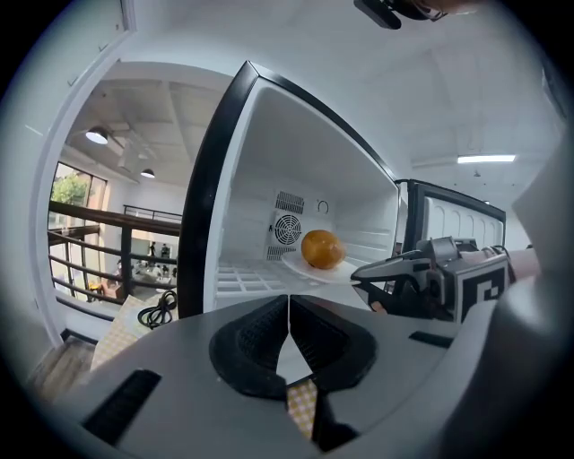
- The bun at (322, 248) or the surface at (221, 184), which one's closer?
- The surface at (221, 184).
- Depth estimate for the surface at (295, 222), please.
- ~376 millimetres.
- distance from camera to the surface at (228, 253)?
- ~297 millimetres.
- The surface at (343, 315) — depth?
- ~70 millimetres.
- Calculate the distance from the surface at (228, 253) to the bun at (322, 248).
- ~214 millimetres.
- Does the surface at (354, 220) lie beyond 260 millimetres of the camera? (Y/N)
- Y.
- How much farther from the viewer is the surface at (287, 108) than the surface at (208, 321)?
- ~70 millimetres.
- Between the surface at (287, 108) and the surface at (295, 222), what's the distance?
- ~276 millimetres.
